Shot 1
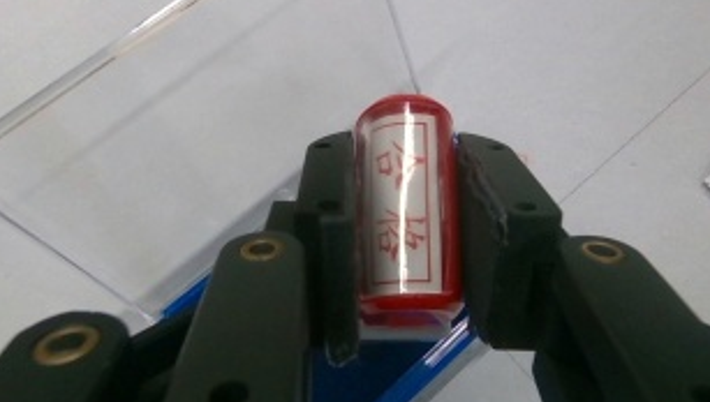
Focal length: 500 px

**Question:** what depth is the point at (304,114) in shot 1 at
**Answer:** 231 millimetres.

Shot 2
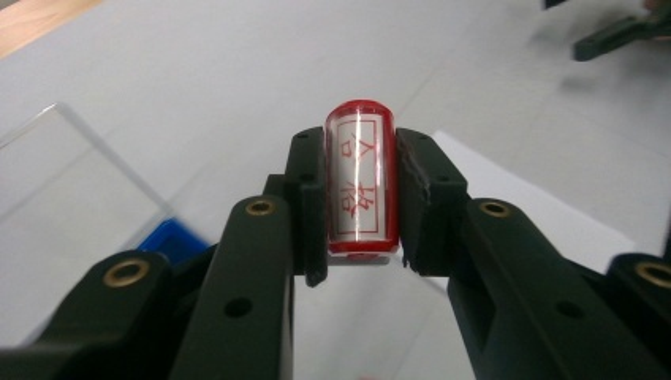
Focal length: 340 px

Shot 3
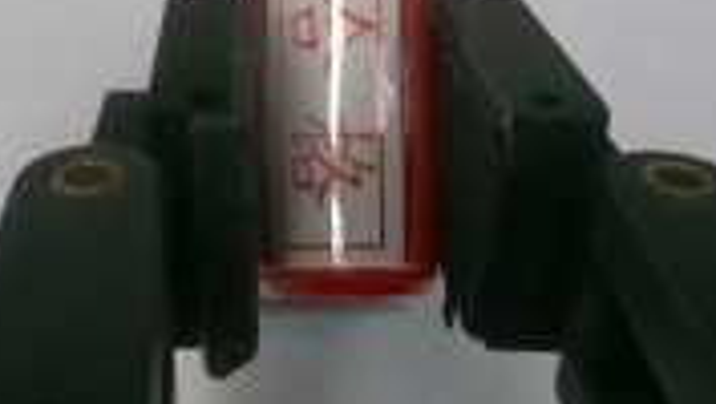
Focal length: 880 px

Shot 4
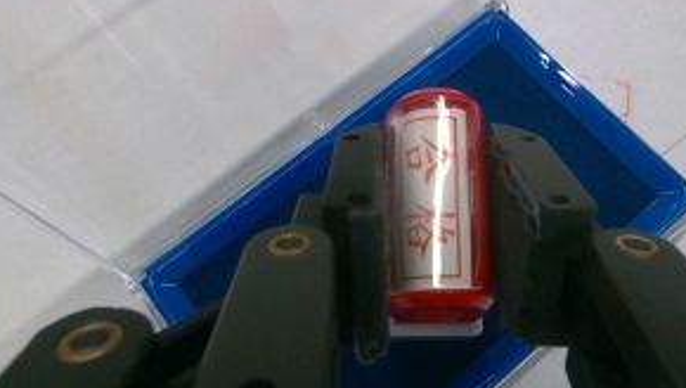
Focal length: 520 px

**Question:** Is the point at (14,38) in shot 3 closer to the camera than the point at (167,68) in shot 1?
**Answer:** Yes.

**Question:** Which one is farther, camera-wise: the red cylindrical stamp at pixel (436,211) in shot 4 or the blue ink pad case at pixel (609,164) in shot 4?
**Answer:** The blue ink pad case.

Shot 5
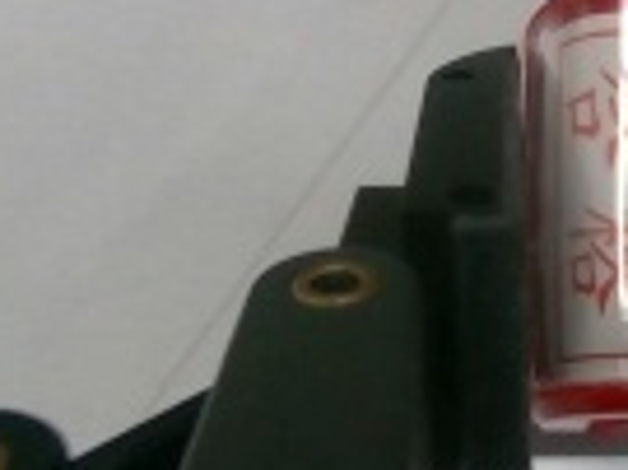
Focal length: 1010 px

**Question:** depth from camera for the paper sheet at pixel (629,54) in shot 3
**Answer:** 143 millimetres.

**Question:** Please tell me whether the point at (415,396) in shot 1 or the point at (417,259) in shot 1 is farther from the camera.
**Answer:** The point at (415,396) in shot 1.

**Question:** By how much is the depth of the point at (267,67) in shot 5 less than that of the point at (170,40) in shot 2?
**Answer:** 44 millimetres.

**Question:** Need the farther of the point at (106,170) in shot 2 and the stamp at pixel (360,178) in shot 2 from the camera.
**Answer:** The point at (106,170) in shot 2.

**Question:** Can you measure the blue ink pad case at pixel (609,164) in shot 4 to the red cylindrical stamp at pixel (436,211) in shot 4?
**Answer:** 68 millimetres.

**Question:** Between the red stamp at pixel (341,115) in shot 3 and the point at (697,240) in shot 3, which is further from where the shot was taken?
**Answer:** The red stamp at pixel (341,115) in shot 3.

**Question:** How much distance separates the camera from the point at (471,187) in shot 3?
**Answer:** 92 millimetres.

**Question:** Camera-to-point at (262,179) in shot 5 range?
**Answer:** 246 millimetres.

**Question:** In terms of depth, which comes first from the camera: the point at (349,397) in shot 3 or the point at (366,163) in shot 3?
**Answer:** The point at (366,163) in shot 3.

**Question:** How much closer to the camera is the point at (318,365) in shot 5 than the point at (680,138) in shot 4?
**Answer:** 78 millimetres.

